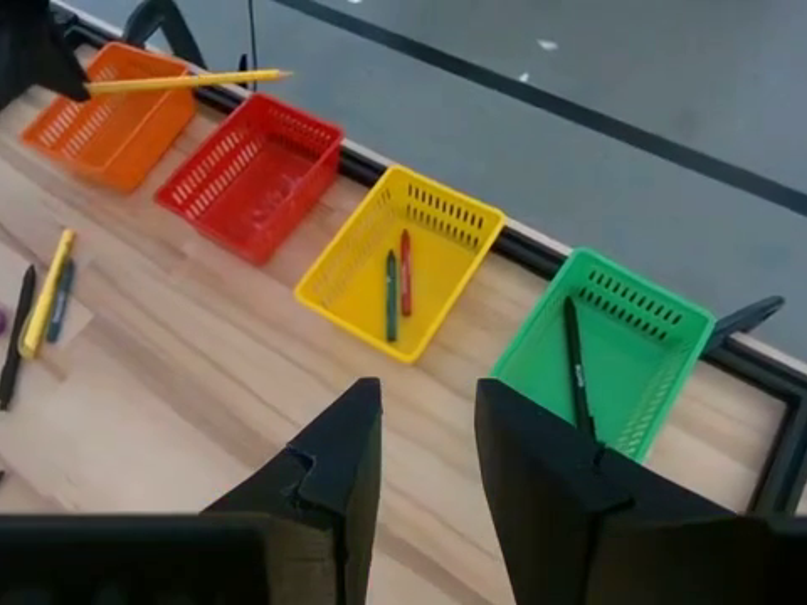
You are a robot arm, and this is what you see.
Question: From the camera's own point of view, is the black pen near (579, 389) toward its right or left?
Answer: right

Question: When the dark pen near (7, 380) is dragged toward the photo's centre, which side of it leads, left or right?
Answer: right

Question: If x were measured rightward from the left edge, which of the black pen near (579, 389) and the image centre would have the higher x, the centre or the object?
Answer: the object

